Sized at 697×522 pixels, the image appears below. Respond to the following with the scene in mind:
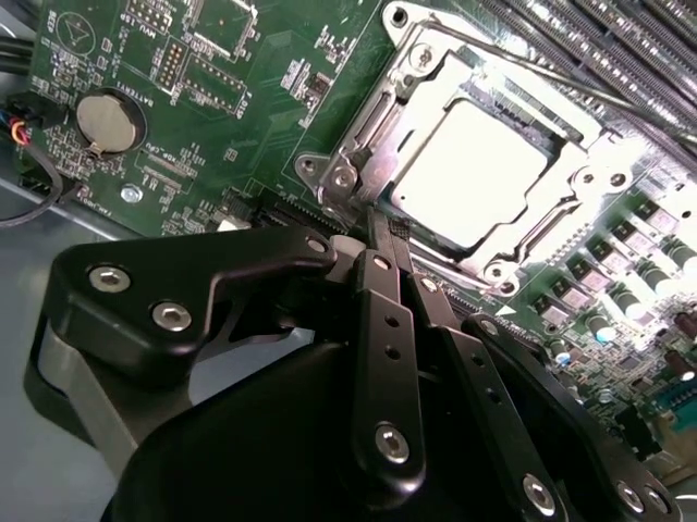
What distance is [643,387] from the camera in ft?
0.66

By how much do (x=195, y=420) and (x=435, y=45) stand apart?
0.393 ft

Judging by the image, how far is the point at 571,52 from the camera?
0.424 ft

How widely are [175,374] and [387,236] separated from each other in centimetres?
8.5

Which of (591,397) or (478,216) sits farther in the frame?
(591,397)

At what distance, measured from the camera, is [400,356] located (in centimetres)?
8.3

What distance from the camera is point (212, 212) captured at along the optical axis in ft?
0.55

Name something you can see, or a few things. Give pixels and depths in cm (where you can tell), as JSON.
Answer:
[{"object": "round silver coin battery", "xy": [107, 122], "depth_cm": 14.5}, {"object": "large window", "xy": [496, 103]}, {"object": "thin metal rod", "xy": [555, 77], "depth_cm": 13.4}]

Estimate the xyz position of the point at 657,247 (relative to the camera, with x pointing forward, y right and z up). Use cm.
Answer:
(16.4, 11.9, 0.4)

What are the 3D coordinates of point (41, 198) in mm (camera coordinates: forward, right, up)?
(160, -115, 23)

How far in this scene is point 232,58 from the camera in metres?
0.14

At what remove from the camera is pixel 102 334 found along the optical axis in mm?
66

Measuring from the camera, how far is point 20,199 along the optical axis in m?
0.16

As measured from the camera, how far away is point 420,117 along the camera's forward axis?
13.7 cm

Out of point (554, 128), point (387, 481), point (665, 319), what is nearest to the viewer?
point (387, 481)

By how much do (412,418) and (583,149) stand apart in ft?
0.38

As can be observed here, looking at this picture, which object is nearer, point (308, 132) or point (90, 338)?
point (90, 338)
